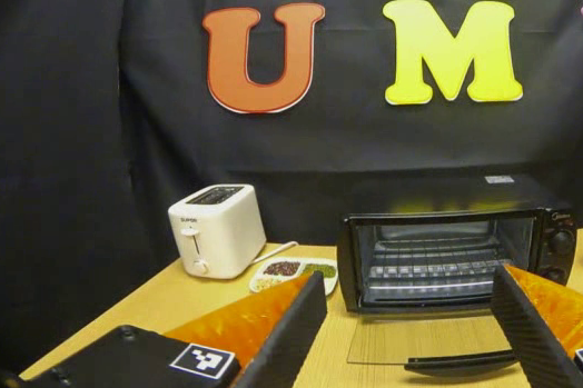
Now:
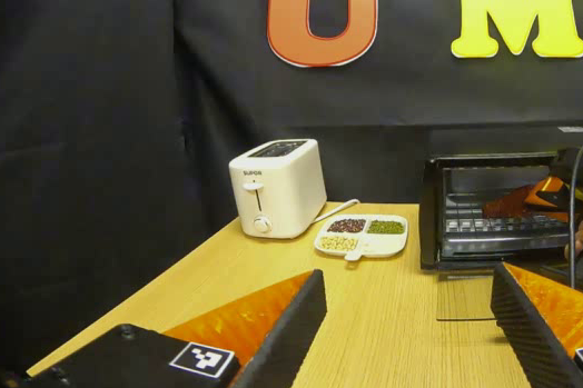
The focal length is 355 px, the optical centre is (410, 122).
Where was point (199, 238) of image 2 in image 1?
[145, 276]
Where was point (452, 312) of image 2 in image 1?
[371, 354]
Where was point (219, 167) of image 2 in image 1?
[163, 210]
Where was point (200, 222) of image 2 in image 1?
[149, 260]
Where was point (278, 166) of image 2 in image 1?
[213, 213]
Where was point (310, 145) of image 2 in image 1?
[247, 190]
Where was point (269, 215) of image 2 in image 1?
[207, 257]
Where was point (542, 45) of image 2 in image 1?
[477, 89]
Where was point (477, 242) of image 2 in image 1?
[401, 289]
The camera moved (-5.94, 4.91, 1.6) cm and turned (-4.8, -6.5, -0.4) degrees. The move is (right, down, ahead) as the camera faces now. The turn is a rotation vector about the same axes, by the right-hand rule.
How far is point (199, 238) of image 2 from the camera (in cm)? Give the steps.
Match in image 1: (145, 276)
Lens distortion: too large to triangulate
Depth by eye ≈ 75.5 cm
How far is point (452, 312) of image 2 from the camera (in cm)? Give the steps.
Match in image 1: (371, 354)
Lens distortion: too large to triangulate
Depth by eye ≈ 37.7 cm
